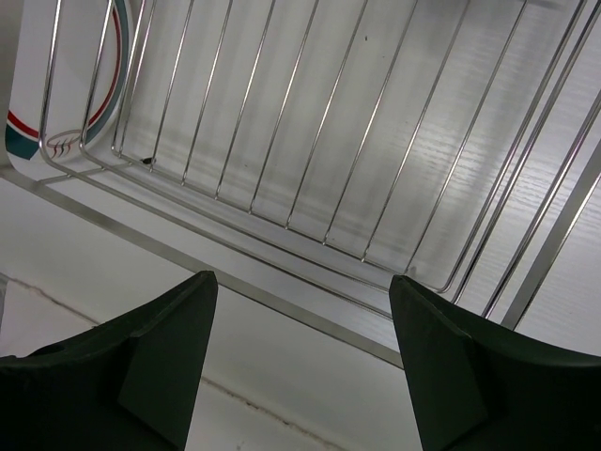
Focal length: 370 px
distance between the spot at pixel (199, 163) and the spot at pixel (578, 198) (inches) = 10.1
distance between the spot at pixel (343, 305) and the spot at pixel (134, 365) (inches) = 8.7
distance between the spot at pixel (386, 364) and the spot at pixel (60, 160) (inches) = 12.7
nearer to lens (the spot at pixel (60, 160) / the spot at pixel (134, 365)) = spot at pixel (134, 365)
farther from lens, the spot at pixel (578, 198) or the spot at pixel (269, 74) = spot at pixel (269, 74)
the spot at pixel (343, 305) camera distance (inches) = 11.4
the spot at pixel (199, 163) camera distance (inches) = 12.0
distance from camera to the spot at pixel (386, 364) (inches) = 11.3
